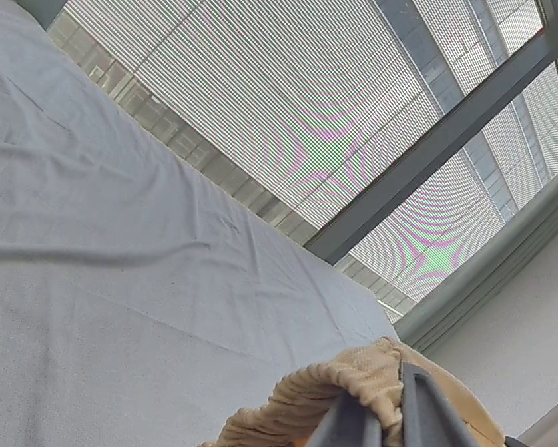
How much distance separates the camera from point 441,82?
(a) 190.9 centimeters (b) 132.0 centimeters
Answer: b
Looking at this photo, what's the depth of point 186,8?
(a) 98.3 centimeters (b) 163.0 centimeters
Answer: a
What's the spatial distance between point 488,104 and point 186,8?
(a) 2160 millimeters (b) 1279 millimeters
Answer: b
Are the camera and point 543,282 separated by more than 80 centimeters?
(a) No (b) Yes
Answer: b
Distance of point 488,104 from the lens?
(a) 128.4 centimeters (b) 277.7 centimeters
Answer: a
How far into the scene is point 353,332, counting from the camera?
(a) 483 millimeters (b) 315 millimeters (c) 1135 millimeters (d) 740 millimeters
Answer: c
